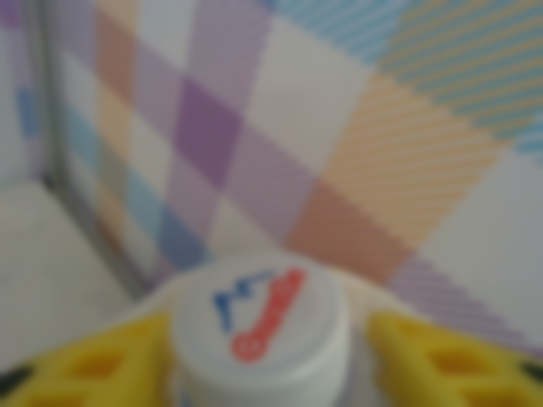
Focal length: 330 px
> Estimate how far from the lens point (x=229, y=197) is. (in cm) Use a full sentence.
Measured from the camera, point (x=229, y=197) is 34.1 centimetres away.
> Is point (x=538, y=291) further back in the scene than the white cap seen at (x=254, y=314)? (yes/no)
yes
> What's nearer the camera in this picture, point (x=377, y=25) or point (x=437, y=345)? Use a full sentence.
Of point (x=377, y=25) and point (x=437, y=345), the lower depth value goes to point (x=437, y=345).
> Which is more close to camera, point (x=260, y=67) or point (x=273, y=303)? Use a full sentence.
Of point (x=273, y=303) and point (x=260, y=67), the one nearer the lens is point (x=273, y=303).
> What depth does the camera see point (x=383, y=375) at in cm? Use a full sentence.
Relative to the camera, point (x=383, y=375) sits at a depth of 8.1 centimetres.
